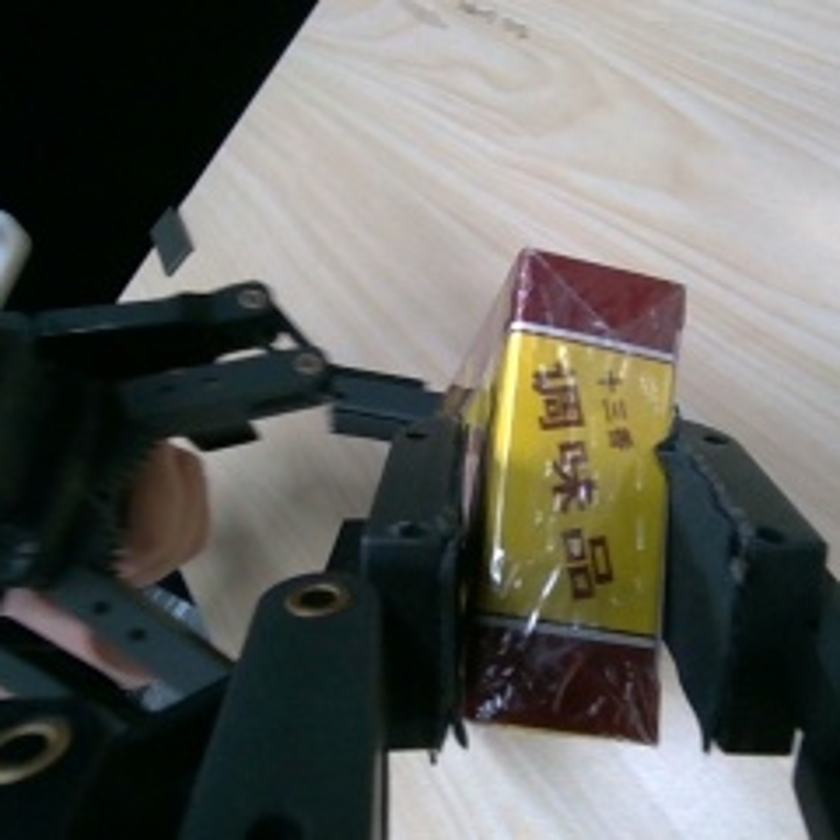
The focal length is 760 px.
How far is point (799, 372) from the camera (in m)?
0.199
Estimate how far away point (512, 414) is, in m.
0.096
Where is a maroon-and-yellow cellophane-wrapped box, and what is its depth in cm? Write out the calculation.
Pixel: (561, 397)
Endpoints: (544, 727), (575, 259)
Size in the image = sqrt((575 - 544)^2 + (727 - 259)^2) = 469 px
True size: about 6.1 cm
Depth = focal length * true size / size in the image = 760 * 6.1 / 469 = 9.9 cm
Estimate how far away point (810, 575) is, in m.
0.073
